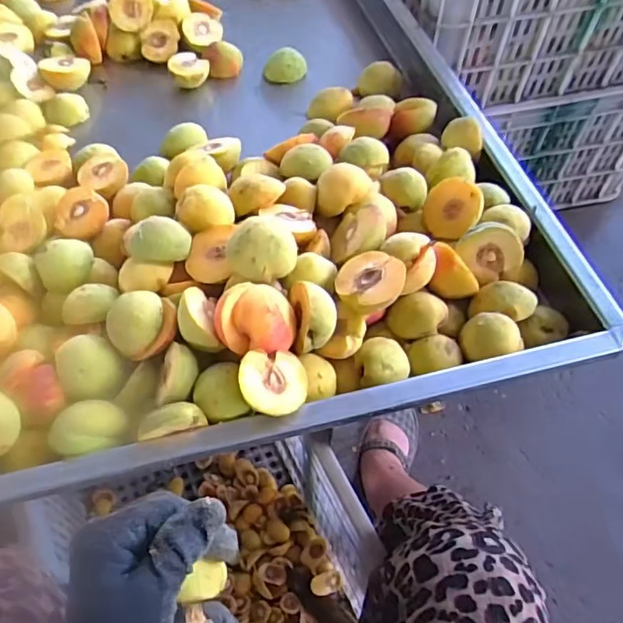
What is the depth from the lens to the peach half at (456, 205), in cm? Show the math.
Edges: (453, 177), (453, 241)
Physical size across the line of sight ≈ 6.8 cm
Size in the image = 241 − 177 = 64 px
Focal length ≈ 540 px
Depth = focal length × physical size / size in the image = 540 × 6.8 / 64 = 57.4 cm
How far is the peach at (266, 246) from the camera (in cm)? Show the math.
Edges: (225, 250), (298, 250)
Physical size across the line of sight ≈ 6.8 cm
Size in the image = 298 − 225 = 73 px
Depth = focal length × physical size / size in the image = 540 × 6.8 / 73 = 50.3 cm
